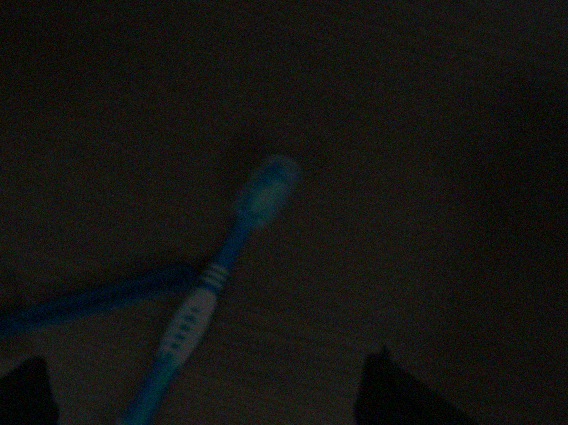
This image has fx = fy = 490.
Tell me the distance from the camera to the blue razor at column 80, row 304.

227 mm

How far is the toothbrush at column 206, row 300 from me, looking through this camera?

226 mm

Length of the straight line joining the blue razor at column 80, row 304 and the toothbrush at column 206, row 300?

62 mm

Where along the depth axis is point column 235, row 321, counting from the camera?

236 mm

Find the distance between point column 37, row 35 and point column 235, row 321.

186 mm

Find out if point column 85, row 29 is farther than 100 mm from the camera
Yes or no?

Yes

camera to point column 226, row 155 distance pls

248 mm

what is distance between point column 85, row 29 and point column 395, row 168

179 mm

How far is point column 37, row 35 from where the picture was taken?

250 mm

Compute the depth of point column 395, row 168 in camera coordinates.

255 mm

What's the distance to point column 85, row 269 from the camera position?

233 mm

